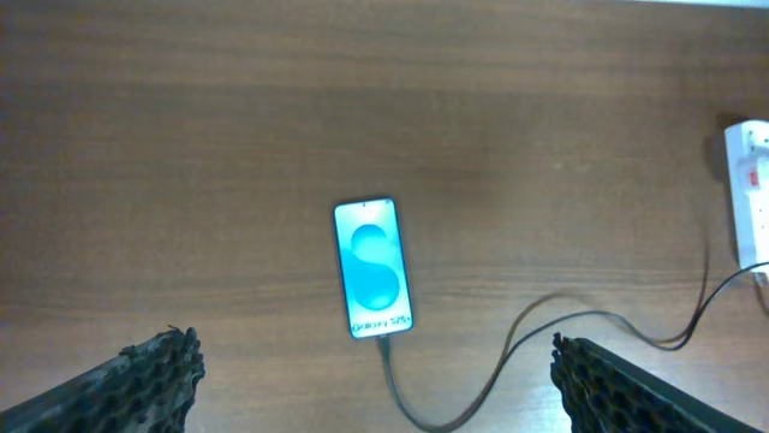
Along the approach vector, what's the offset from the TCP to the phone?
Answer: 321mm
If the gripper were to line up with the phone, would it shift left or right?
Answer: Left
